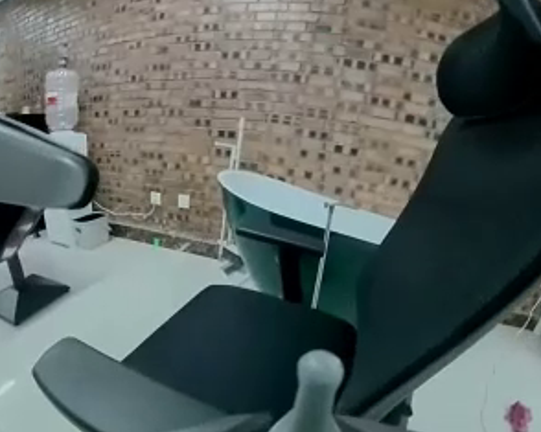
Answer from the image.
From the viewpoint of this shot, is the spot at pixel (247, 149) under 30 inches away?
no

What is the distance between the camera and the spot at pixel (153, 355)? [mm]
~514 millimeters

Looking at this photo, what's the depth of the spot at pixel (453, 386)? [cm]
~90.6 centimeters

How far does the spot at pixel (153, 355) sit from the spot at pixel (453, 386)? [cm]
~121.4 centimeters

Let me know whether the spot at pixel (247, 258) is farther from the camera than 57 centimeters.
yes

